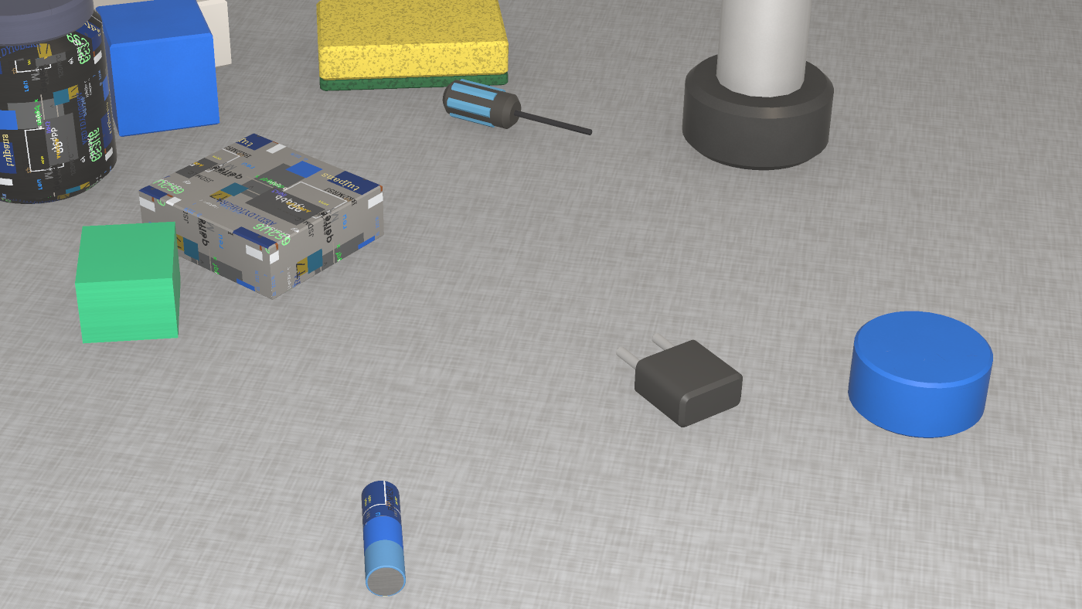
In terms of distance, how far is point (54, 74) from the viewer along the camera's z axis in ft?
2.887

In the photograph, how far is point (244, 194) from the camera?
0.871 metres

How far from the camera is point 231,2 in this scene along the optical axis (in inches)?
44.22

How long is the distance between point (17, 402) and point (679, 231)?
316 mm

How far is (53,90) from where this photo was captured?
883 millimetres

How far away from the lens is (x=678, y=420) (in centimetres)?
76.7

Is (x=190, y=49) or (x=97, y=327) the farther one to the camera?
(x=190, y=49)

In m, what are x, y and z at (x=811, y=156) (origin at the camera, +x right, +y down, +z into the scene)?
(0.137, -0.075, 0.962)

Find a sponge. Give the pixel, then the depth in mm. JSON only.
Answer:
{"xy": [410, 43], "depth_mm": 1018}

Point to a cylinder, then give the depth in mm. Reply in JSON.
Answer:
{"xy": [920, 374], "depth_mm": 759}

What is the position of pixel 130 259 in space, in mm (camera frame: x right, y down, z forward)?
(-175, -19, 816)

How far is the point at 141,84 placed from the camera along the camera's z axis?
963 millimetres

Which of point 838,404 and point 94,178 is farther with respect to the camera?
point 94,178

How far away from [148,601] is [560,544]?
0.151 metres

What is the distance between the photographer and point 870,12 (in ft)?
3.702

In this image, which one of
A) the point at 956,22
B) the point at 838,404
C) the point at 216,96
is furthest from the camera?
the point at 956,22

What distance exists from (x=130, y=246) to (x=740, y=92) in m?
0.316

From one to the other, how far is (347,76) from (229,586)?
0.405 m

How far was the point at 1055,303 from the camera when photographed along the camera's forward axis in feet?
2.812
